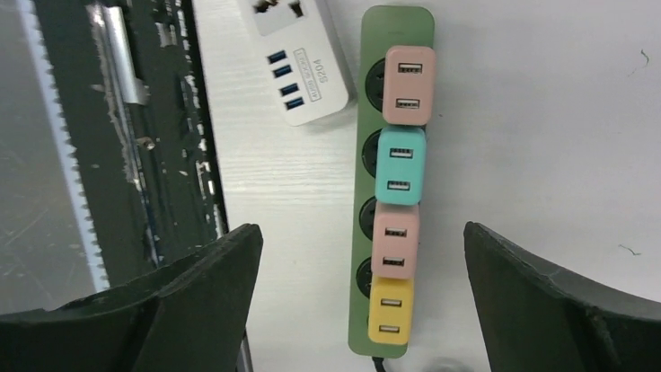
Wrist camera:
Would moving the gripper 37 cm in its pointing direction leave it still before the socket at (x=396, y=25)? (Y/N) N
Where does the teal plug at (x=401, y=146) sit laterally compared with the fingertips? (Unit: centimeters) 2.2 cm to the right
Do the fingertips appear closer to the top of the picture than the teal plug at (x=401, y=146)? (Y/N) N
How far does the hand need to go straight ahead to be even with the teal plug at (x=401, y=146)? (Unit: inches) 2.6 in
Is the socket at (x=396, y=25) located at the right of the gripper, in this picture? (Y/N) Y
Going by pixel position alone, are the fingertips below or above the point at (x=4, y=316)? above
